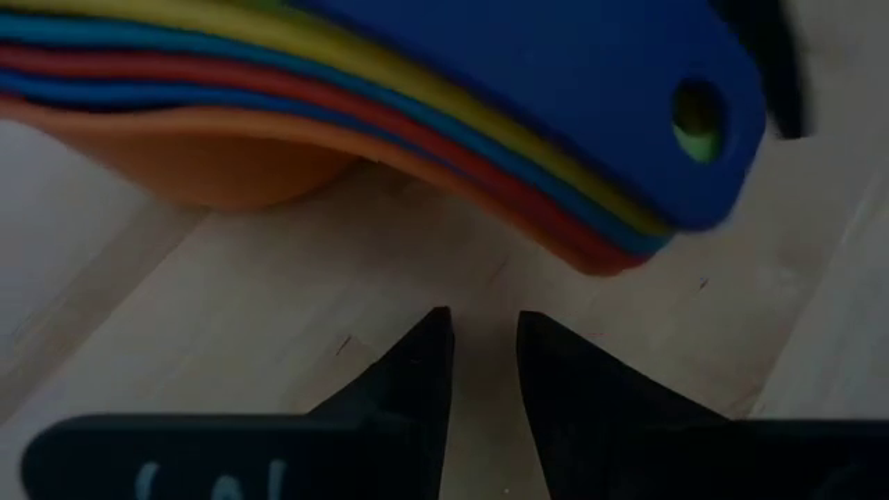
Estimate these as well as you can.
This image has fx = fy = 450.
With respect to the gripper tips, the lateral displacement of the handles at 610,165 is 1.0 centimeters to the right.
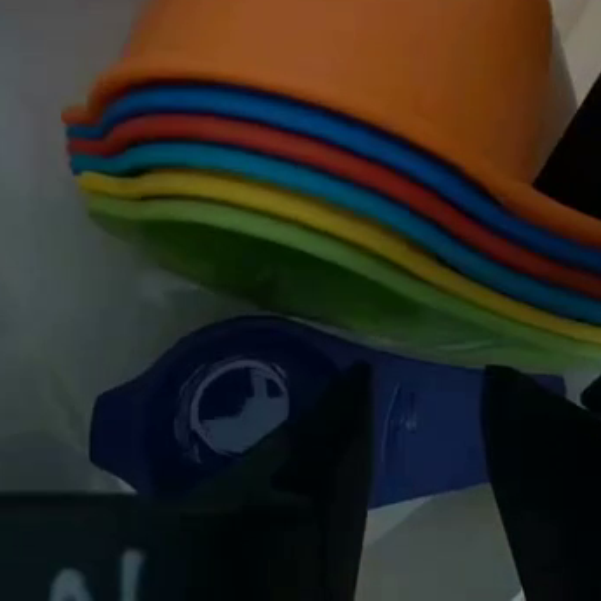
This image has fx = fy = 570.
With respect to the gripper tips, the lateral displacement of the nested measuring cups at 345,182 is 1.5 centimeters to the left.
